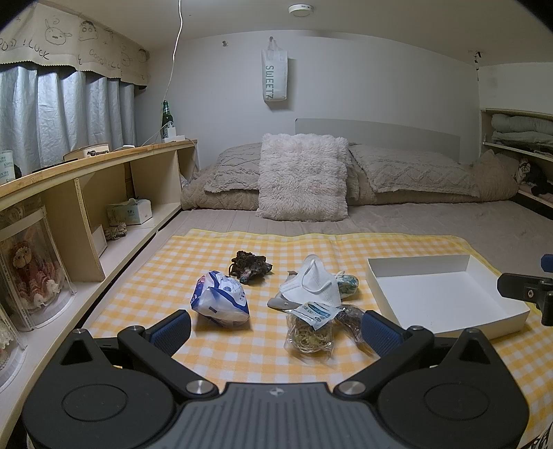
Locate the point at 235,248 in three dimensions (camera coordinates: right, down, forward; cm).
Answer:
(-11.7, -0.9, 74.8)

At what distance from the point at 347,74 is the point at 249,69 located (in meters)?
0.55

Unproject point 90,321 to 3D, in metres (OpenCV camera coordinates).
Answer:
(-0.381, 0.143, 0.417)

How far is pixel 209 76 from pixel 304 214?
0.98 metres

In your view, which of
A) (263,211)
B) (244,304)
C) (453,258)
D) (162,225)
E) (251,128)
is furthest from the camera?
(251,128)

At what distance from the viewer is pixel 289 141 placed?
0.98 m

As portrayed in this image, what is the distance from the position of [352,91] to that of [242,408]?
156.5 centimetres

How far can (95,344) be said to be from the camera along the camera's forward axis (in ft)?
0.24

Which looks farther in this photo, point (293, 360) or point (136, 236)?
point (136, 236)

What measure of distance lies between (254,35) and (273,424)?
1.60 m

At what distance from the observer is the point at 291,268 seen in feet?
2.15

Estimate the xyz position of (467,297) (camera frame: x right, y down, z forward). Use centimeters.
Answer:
(43.7, 10.4, 46.6)

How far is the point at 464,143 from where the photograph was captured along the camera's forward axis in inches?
52.17

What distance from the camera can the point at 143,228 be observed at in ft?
2.68

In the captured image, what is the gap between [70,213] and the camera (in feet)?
1.39

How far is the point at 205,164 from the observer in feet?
4.55

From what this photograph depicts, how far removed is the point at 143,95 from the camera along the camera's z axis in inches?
45.36

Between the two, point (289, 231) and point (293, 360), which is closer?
point (293, 360)

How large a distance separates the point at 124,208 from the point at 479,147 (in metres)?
2.19

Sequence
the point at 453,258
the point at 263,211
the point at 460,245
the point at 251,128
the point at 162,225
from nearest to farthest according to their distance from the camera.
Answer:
the point at 453,258 → the point at 460,245 → the point at 162,225 → the point at 263,211 → the point at 251,128

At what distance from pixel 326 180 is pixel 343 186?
0.08 m

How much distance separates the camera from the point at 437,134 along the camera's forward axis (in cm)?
131.1
